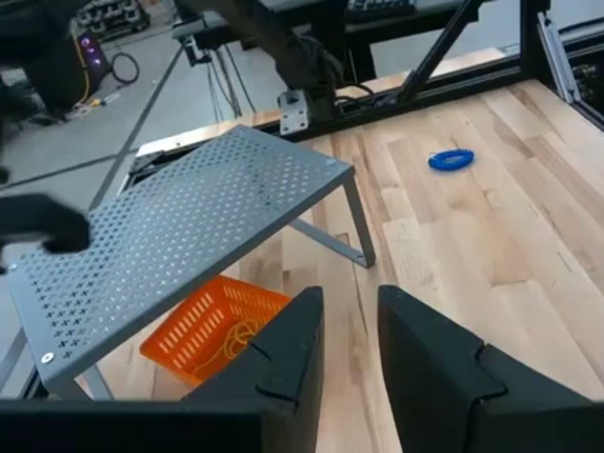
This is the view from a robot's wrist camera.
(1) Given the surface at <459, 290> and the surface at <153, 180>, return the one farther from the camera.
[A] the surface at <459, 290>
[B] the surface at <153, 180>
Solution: B
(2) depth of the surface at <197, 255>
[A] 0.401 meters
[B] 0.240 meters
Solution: A
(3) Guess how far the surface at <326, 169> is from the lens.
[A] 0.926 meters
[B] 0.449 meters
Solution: B
